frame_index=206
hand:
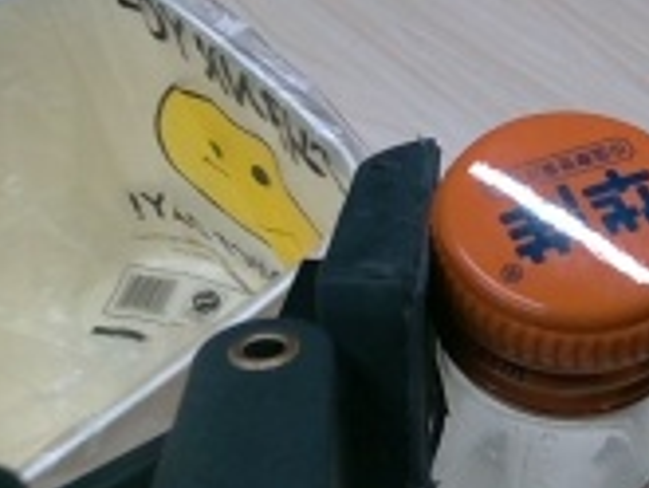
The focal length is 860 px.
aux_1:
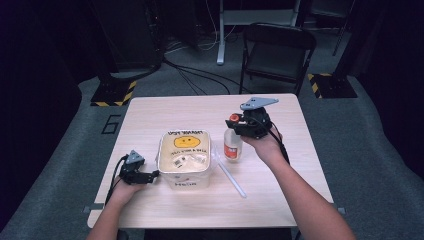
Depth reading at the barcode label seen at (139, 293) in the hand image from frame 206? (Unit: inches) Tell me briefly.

14.8 inches or so.

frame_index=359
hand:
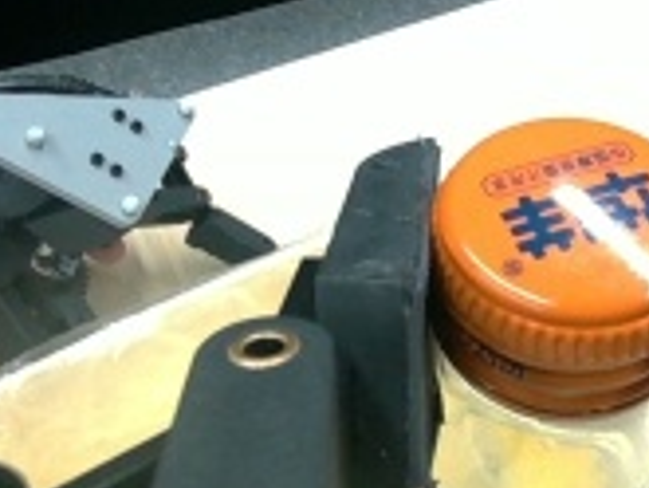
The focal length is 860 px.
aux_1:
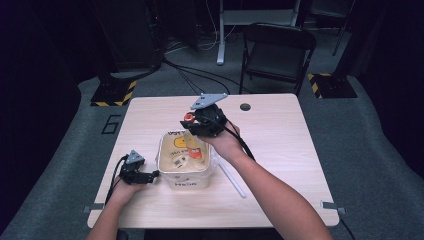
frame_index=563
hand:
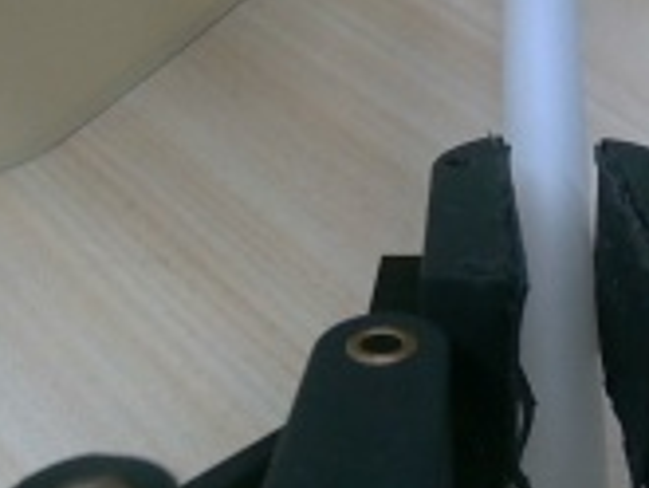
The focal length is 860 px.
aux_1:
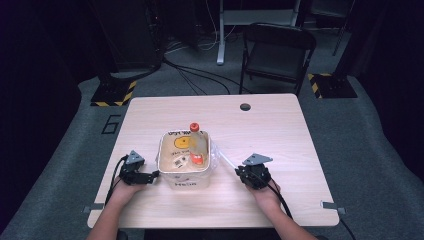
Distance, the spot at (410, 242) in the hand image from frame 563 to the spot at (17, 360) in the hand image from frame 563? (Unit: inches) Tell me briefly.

Approximately 2.8 inches.

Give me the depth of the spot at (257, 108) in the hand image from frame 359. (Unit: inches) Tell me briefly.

Around 19.5 inches.

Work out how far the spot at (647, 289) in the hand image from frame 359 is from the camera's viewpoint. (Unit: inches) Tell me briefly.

The camera is 2.9 inches from the spot at (647, 289) in the hand image from frame 359.

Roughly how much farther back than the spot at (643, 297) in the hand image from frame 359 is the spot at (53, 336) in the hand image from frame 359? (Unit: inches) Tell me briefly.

10.1 inches, approximately.

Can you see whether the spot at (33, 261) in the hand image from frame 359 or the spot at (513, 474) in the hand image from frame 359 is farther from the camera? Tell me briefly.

I'd go with the spot at (33, 261) in the hand image from frame 359.

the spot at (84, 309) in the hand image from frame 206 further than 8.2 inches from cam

yes

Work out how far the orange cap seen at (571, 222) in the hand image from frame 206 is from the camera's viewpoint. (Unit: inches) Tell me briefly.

It's 3.1 inches away.

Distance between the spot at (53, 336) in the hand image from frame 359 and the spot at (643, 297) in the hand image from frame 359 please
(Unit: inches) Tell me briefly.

Roughly 11.2 inches in a straight line.

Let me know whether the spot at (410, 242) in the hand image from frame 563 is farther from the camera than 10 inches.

no

